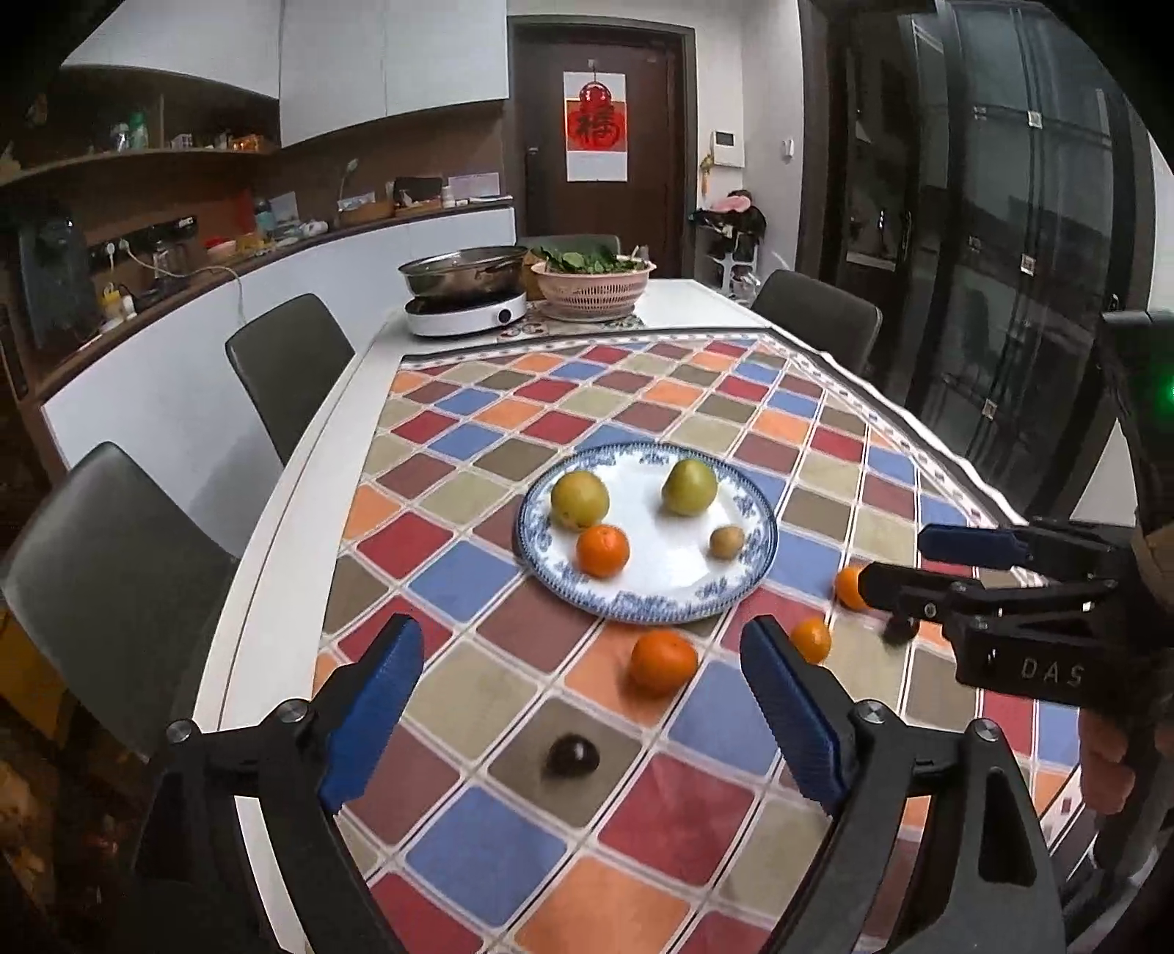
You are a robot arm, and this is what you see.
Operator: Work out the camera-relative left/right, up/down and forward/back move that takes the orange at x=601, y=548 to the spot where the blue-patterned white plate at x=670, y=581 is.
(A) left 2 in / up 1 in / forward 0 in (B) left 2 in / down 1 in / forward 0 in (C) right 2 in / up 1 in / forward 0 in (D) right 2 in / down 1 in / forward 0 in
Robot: (D)
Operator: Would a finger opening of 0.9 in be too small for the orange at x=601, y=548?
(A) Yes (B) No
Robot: (A)
